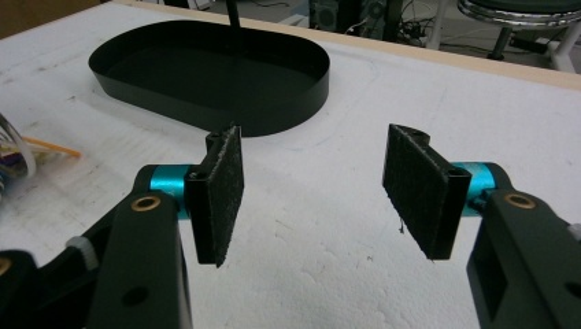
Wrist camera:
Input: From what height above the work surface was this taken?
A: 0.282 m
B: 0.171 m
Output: B
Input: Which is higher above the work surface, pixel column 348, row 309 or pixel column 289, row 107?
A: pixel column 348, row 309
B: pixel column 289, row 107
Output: B
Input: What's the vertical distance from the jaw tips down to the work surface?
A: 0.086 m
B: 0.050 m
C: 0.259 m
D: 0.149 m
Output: A
